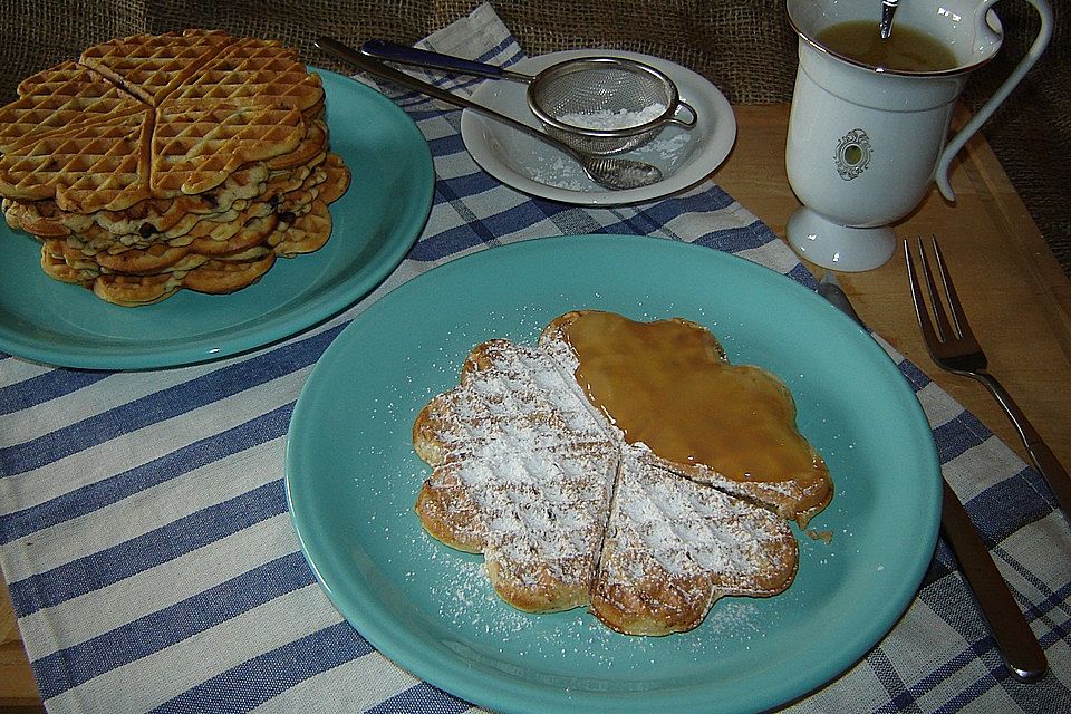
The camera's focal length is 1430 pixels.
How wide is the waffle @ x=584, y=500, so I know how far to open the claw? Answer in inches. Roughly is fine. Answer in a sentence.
The width across the waffle @ x=584, y=500 works out to 6 in.
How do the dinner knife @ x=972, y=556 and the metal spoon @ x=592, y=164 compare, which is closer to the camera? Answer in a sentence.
Out of the dinner knife @ x=972, y=556 and the metal spoon @ x=592, y=164, closest to the camera is the dinner knife.
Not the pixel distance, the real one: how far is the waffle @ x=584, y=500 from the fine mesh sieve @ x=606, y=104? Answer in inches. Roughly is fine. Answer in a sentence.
The real-world distance between the waffle @ x=584, y=500 and the fine mesh sieve @ x=606, y=104 is approximately 11 in.
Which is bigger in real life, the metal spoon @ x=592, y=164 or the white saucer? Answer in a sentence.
In actual size, the bigger of the white saucer and the metal spoon @ x=592, y=164 is the metal spoon.
